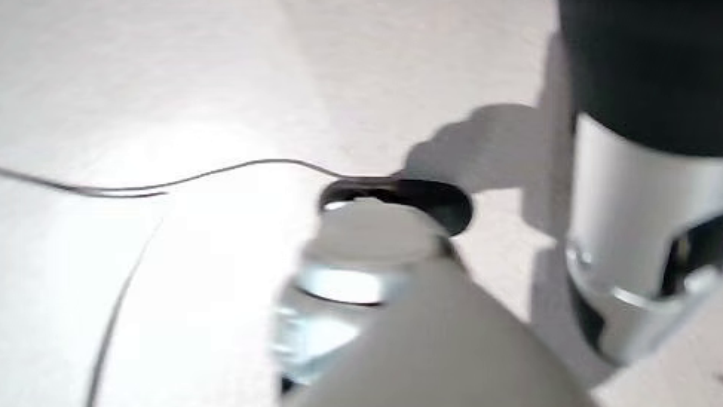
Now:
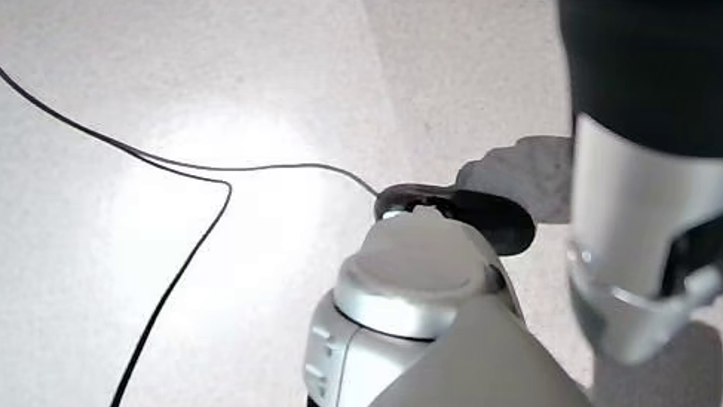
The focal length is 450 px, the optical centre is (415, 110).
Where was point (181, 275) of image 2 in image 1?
[124, 298]
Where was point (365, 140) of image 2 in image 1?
[299, 141]
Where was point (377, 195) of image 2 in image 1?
[318, 190]
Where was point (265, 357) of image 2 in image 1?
[225, 368]
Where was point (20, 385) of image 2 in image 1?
out of view
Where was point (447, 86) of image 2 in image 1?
[374, 78]
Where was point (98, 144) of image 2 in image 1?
[16, 184]
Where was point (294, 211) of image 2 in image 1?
[235, 222]
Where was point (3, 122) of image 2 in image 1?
out of view
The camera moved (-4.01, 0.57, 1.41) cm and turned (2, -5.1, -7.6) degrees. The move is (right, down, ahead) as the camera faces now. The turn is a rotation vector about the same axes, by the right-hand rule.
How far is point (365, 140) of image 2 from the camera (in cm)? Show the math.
Same point in image 1: (299, 141)
Lens distortion: small
Corrected for the turn = (299, 141) rotated by (-2, 5.1, 7.6) degrees = (336, 143)
Parallax in x = 336 − 365 = -29 px
Pixels from centre = 336 − 415 = -79 px
Depth = (focal length × move right − pixels from centre × move ahead) ÷ parallax = (450 × (-4.01) − (-79) × 1.41) ÷ (-29) = (-1804.5 − (-111.39)) ÷ (-29) = -1693.11 ÷ (-29) = 58.4 cm
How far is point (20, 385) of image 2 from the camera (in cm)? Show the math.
Same point in image 1: out of view, so can't triangulate
Depth by eye ≈ 53.3 cm
